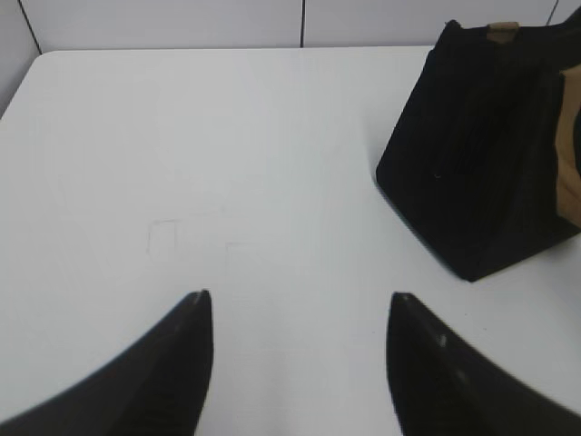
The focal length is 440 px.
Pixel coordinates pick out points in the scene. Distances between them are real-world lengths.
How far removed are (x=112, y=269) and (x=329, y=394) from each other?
21.3 centimetres

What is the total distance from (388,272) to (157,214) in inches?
8.87

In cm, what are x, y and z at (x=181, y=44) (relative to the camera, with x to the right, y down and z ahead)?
(-15.9, -22.7, 63.5)

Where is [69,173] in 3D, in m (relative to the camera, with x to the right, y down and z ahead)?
(-0.235, -0.034, 0.472)

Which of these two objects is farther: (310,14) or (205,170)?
(310,14)

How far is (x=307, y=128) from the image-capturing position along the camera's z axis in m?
0.532

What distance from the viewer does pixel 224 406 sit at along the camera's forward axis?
1.035 feet

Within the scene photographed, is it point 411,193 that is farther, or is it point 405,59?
point 405,59

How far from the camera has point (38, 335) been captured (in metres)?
0.350

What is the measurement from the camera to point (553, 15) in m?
0.633

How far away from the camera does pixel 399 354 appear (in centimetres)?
10.6

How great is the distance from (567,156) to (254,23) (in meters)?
0.457

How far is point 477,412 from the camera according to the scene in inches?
2.66

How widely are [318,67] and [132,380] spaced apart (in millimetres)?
597

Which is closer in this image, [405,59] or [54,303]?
[54,303]

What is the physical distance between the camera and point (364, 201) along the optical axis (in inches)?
17.70

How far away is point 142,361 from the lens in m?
0.083
